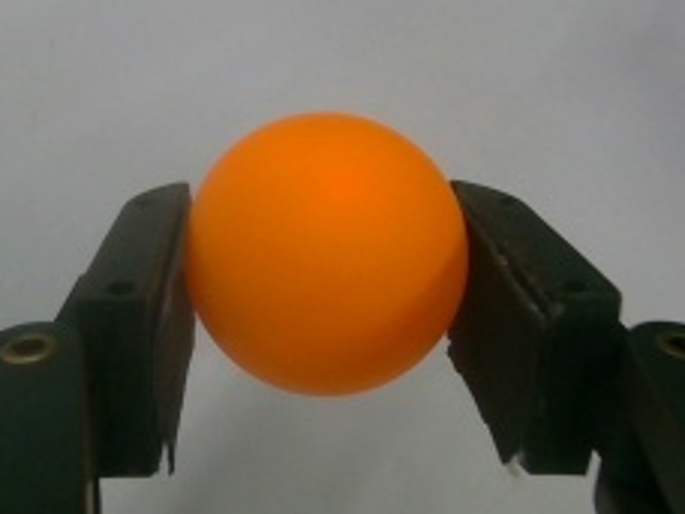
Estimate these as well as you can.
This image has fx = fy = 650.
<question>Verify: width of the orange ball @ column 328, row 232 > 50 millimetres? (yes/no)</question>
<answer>No.</answer>
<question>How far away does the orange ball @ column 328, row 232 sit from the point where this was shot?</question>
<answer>Its depth is about 7.0 centimetres.</answer>
